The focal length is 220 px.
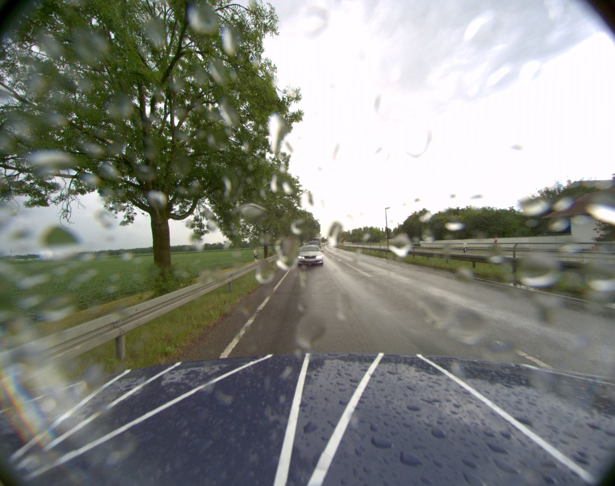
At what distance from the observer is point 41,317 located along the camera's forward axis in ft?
31.5

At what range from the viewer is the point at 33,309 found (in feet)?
33.7

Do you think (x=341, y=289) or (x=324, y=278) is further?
(x=324, y=278)

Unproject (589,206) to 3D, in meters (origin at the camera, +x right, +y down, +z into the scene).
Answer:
(22.48, -3.12, 17.30)

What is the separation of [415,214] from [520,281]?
144ft

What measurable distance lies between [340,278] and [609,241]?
2023cm

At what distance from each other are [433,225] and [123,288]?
3532 cm

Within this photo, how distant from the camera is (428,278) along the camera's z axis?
9266 mm

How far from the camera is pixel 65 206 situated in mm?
8962

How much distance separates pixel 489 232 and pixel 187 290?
28.9 meters

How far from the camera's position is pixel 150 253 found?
8.37 meters

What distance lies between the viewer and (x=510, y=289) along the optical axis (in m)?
7.46

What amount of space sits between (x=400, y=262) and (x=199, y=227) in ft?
47.4

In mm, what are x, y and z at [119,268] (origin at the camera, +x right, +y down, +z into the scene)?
(-37057, 4481, 42245)

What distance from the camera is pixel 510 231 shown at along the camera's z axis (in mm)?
22337

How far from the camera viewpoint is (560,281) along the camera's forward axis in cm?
699

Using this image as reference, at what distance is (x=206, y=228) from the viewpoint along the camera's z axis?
1432cm

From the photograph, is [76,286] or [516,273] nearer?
[516,273]

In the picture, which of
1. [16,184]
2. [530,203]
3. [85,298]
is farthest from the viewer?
[530,203]

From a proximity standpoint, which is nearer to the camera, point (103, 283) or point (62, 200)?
point (62, 200)

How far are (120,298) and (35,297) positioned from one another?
7.66 m

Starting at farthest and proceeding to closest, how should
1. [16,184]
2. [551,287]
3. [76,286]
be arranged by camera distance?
[76,286], [16,184], [551,287]

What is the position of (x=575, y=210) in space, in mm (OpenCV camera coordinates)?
(21866, -2833, 17720)
